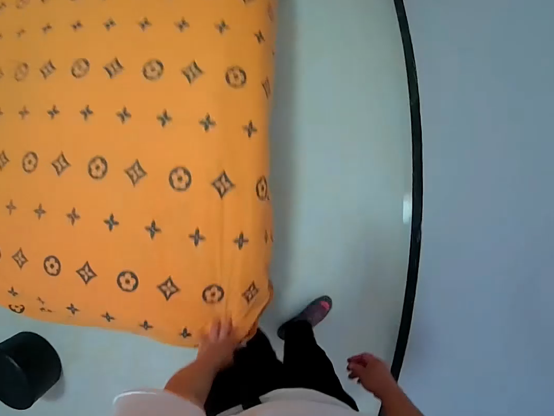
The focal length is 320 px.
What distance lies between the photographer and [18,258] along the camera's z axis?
2.025ft

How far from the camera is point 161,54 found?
0.680 m

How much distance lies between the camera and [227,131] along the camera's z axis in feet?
2.310

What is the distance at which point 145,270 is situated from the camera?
0.678 meters

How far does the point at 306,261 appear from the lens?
1.323m

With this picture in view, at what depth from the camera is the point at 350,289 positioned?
4.374 ft

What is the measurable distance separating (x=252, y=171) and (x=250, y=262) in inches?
8.37

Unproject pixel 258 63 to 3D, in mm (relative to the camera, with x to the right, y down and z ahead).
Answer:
(-38, -358, 740)

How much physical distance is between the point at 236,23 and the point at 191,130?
0.997 ft

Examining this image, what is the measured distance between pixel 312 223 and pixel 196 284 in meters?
0.712

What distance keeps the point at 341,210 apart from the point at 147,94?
91.9cm

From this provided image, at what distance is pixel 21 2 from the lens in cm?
57.9

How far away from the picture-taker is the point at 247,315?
78.0 centimetres

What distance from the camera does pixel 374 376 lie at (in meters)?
0.542

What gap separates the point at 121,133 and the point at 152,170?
12.0 cm

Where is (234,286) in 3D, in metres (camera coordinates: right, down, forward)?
(-0.098, 0.185, 0.736)

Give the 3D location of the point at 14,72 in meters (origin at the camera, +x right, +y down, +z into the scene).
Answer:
(-0.714, -0.373, 0.604)

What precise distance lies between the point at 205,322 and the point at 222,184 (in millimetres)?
333
